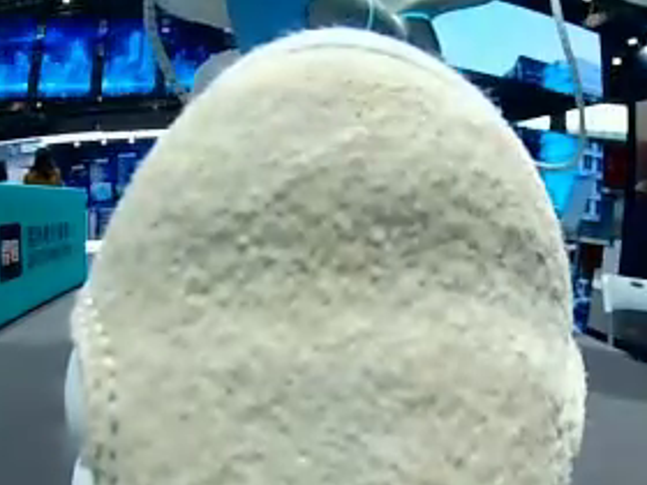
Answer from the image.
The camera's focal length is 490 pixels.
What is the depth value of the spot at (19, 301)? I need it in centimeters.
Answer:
43.6 cm or so.
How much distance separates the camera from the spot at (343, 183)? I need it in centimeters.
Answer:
5.6 cm.
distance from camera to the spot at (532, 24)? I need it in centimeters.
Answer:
About 242.6 cm.
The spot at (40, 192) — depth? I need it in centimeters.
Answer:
Maybe 49.0 cm.
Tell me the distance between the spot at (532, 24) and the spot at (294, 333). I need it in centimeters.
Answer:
About 295.1 cm.
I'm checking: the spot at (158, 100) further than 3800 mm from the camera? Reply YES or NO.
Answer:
YES
